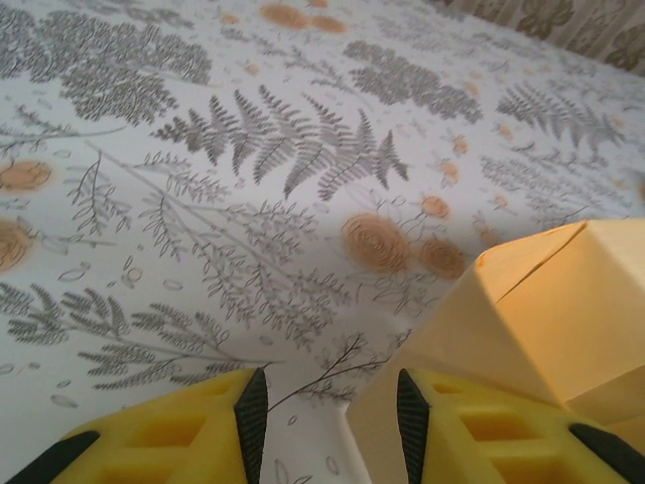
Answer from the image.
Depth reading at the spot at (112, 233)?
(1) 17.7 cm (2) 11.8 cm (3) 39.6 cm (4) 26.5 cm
(1)
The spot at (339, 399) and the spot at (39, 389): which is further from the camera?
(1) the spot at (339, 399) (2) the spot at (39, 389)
(1)
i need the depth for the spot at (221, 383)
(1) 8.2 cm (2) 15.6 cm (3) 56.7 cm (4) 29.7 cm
(1)
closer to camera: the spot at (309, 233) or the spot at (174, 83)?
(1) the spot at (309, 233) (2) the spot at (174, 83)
(1)
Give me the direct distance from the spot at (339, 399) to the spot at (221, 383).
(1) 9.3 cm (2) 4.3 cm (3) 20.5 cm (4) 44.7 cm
(1)
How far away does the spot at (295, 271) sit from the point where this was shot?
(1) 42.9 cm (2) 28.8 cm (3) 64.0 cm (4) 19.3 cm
(4)
